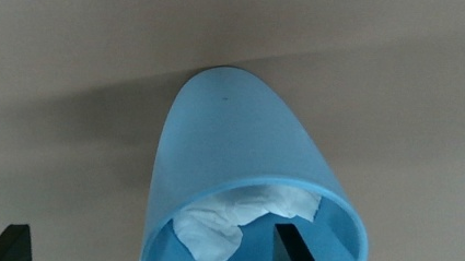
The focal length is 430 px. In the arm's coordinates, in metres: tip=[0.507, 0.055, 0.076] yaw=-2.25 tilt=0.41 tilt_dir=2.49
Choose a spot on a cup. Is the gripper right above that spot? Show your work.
Cup: at (236, 157)
Where the gripper would land: (153, 234)
Offset right in the picture ≈ 0.030 m
Offset up in the picture ≈ 0.042 m
Picture right, in the arm's axes = (cos(yaw), sin(yaw)) = (cos(-2.25), sin(-2.25)) = (-0.628, -0.778)
Picture up, in the arm's axes = (-sin(yaw), cos(yaw)) = (0.778, -0.628)
Move = offset right · picture right + offset up · picture up = 0.030 · (-0.628, -0.778) + 0.042 · (0.778, -0.628) = (0.014, -0.050) m
Target = tip + move = (0.507, 0.055) + (0.014, -0.050) = (0.521, 0.005) m
Length of the move = √(0.014² + (-0.050)²) = 0.052 m
Lined up (within 0.02 m)? 0.052 ≥ 0.02, so no
